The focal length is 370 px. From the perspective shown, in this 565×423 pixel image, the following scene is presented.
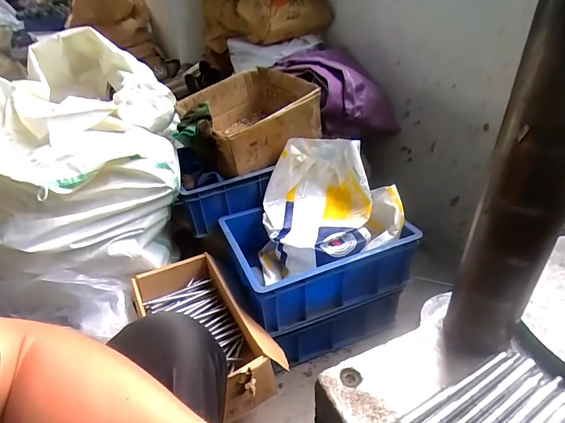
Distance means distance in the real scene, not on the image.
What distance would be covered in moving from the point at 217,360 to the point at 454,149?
0.99 m

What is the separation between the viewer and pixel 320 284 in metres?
0.78

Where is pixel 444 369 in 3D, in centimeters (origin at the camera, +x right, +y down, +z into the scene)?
(16.7, 16.5, 39.9)

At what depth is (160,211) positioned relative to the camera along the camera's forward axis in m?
0.86

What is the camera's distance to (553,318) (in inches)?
16.79

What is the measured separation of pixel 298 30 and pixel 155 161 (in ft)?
2.74

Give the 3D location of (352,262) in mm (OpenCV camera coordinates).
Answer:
(144, 107, 787)

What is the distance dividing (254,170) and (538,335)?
654 millimetres

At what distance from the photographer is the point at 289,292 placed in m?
0.75

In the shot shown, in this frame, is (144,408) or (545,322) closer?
(144,408)

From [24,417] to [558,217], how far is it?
17.93 inches

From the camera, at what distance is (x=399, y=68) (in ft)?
3.98

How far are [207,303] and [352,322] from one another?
1.126ft

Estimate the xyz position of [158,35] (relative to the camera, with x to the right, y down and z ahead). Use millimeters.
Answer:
(-775, -1099, 2230)

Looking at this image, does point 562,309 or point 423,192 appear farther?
point 423,192

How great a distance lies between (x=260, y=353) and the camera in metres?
0.65

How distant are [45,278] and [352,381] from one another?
2.311 ft

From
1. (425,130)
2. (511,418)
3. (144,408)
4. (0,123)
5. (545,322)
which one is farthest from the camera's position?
(425,130)

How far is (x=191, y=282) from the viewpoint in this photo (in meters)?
0.88

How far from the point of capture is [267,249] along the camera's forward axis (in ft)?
3.18

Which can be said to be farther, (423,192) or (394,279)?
(423,192)

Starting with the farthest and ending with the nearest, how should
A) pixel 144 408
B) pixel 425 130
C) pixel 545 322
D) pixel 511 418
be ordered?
pixel 425 130
pixel 545 322
pixel 511 418
pixel 144 408

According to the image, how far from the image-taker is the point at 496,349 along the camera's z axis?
405 mm
